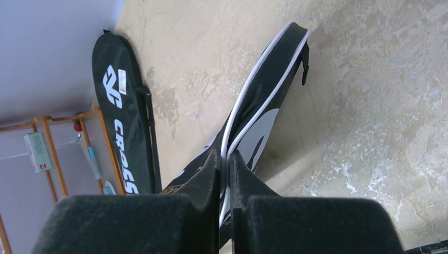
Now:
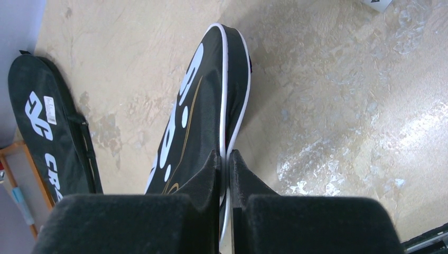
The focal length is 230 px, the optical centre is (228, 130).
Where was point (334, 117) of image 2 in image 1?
[389, 101]
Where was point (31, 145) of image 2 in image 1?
[104, 111]
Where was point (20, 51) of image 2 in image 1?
[104, 30]
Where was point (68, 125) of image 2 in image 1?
[135, 95]
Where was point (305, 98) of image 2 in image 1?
[360, 80]
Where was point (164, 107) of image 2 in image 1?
[219, 84]
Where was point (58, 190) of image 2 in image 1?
[123, 151]
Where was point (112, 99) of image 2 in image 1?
[174, 74]
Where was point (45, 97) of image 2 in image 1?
[119, 70]
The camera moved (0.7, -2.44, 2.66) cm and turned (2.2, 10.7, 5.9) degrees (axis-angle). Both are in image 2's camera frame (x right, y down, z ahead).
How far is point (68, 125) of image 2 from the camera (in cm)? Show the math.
Match in image 1: (135, 95)
Lens distortion: small
With the camera's turn undone = (135, 95) rotated by (-2.2, -10.7, -5.9) degrees = (78, 114)
Parallax in y = 114 - 125 = -11 px
Pixels from centre = 114 - 130 = -16 px
Depth = (focal length * move down - pixels from centre * move ahead) / parallax = (230 * (-2.44) - (-16) * 2.66) / (-11) = (-561.2 - (-42.56)) / (-11) = -518.64 / (-11) = 47.1 cm
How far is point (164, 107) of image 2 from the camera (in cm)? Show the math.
Match in image 1: (219, 84)
Lens distortion: small
With the camera's turn undone = (219, 84) rotated by (-2.2, -10.7, -5.9) degrees = (171, 95)
Parallax in y = 95 - 107 = -12 px
Pixels from centre = 95 - 130 = -35 px
Depth = (focal length * move down - pixels from centre * move ahead) / parallax = (230 * (-2.44) - (-35) * 2.66) / (-12) = (-561.2 - (-93.1)) / (-12) = -468.1 / (-12) = 39.0 cm
